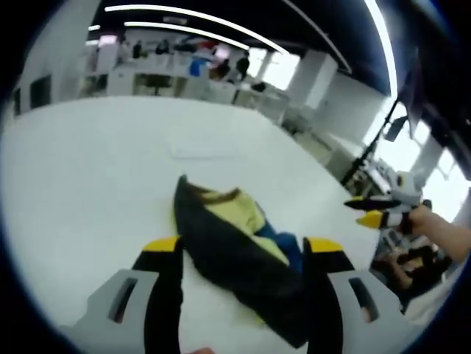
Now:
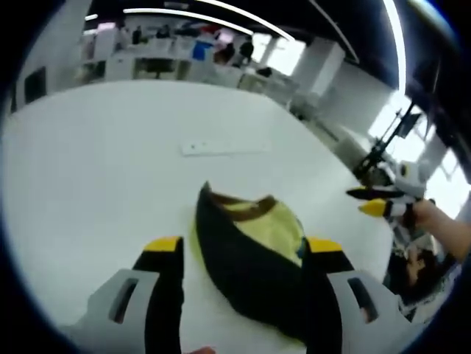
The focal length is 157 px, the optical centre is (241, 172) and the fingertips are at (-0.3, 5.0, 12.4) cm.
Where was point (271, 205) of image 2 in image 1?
[237, 195]
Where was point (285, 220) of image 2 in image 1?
[248, 207]
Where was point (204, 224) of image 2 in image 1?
[181, 211]
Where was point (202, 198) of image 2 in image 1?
[179, 189]
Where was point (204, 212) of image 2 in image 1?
[182, 200]
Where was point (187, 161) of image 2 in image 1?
[175, 162]
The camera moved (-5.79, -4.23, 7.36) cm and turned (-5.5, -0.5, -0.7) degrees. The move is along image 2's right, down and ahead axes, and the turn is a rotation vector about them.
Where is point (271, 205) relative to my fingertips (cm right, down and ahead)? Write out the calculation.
Same point in image 1: (237, 195)
Lens distortion: small
Corrected for the turn = (237, 195) rotated by (5.5, 0.5, 0.7) degrees = (238, 180)
Disparity in x = 238 - 271 = -33 px
Pixels from centre = 238 - 241 = -3 px
Depth = (focal length * move right - pixels from centre * move ahead) / disparity = (157 * (-5.79) - (-3) * 7.36) / (-33) = (-909.03 - (-22.08)) / (-33) = -886.95 / (-33) = 26.9 cm
Right of the camera ≈ 5.3 cm
Down from the camera ≈ 5.8 cm
Offset = (right, down, depth) - fingertips = (5.3, 5.8, 26.9) - (-0.3, 5.0, 12.4) = (5.6, 0.8, 14.5) cm
Would the fingertips close on that exact spot? no
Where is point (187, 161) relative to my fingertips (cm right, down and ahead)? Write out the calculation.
Same point in image 1: (175, 162)
Lens distortion: small
Corrected for the turn = (175, 162) rotated by (5.5, 0.5, 0.7) degrees = (176, 146)
Disparity in y = 146 - 161 = -15 px
Pixels from centre = 146 - 172 = -26 px
Depth = (focal length * move down - pixels from centre * move ahead) / disparity = (157 * (-4.23) - (-26) * 7.36) / (-15) = (-664.11 - (-191.36)) / (-15) = -472.75 / (-15) = 31.5 cm
Right of the camera ≈ -11.4 cm
Down from the camera ≈ -2.3 cm
Offset = (right, down, depth) - fingertips = (-11.4, -2.3, 31.5) - (-0.3, 5.0, 12.4) = (-11.1, -7.3, 19.1) cm
Would the fingertips close on that exact spot? no
